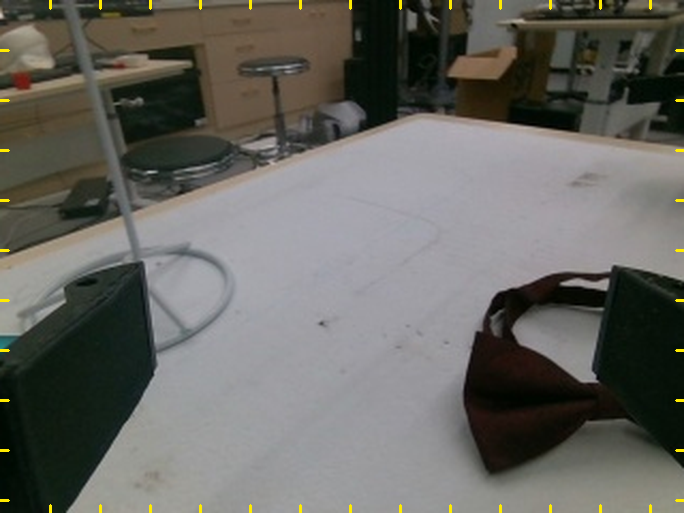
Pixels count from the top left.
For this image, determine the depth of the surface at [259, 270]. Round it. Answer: The depth is 35 cm.
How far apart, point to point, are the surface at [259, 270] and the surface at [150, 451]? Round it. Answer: ~17 cm
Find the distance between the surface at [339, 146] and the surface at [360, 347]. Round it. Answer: Best guess: 45 cm.
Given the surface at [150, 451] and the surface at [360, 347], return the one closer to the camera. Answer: Going with the surface at [150, 451].
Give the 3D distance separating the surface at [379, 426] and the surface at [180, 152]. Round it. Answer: 130 cm or so.
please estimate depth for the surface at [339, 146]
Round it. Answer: Around 66 cm.
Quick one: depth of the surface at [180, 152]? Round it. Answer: Roughly 135 cm.
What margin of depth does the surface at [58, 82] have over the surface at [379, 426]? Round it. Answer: The surface at [58, 82] sits 118 cm further back.
